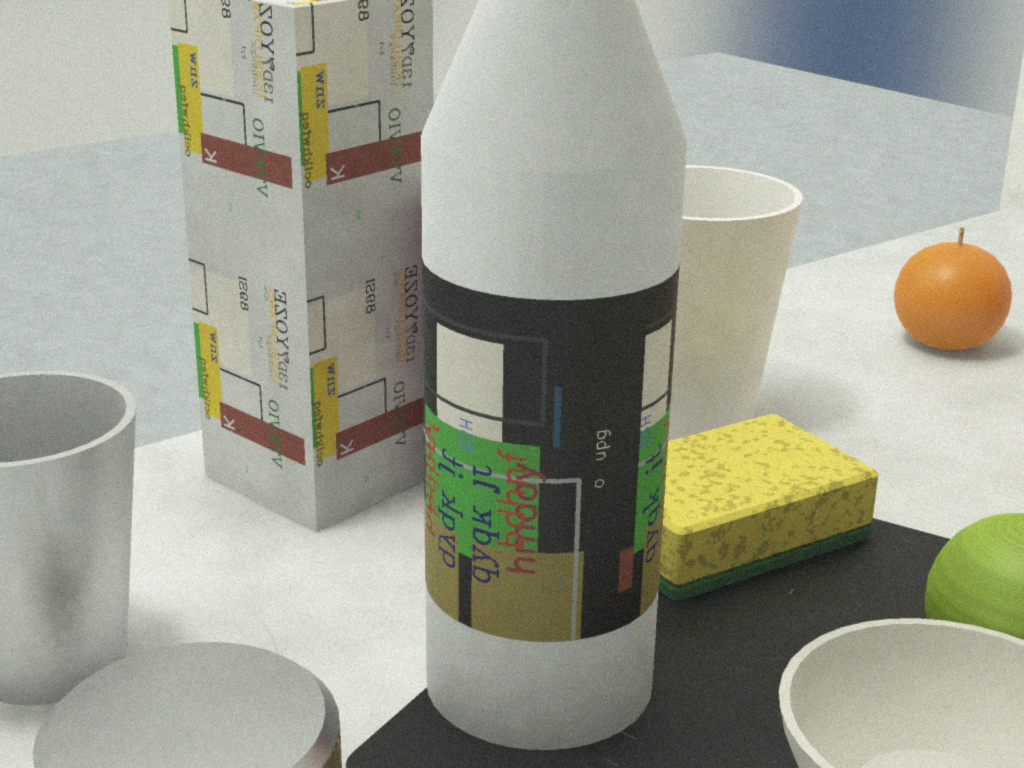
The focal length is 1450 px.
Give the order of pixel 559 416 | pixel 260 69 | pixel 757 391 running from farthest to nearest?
pixel 757 391 → pixel 260 69 → pixel 559 416

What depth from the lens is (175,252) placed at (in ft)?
12.619

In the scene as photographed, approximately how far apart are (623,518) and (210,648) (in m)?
0.132

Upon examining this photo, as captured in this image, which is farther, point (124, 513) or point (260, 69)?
point (260, 69)

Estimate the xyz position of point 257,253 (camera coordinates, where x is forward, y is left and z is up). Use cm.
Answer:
(55.1, 9.7, 5.0)

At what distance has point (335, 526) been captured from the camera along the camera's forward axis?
584 mm

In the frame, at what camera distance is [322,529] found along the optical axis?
581 millimetres

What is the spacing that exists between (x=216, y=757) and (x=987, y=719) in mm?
235

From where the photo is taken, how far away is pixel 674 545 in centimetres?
52.6

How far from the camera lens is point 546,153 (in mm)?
380

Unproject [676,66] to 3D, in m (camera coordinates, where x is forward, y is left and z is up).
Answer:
(6.276, -0.713, 1.376)

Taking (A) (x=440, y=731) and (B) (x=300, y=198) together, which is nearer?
(A) (x=440, y=731)

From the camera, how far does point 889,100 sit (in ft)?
18.739

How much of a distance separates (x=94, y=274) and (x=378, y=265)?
3280 millimetres

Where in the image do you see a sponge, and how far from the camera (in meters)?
(757,503), 0.542 meters

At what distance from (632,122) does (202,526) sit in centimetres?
28.1

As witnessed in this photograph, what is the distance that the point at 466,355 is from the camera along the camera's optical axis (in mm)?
410

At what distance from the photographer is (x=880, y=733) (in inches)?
17.78
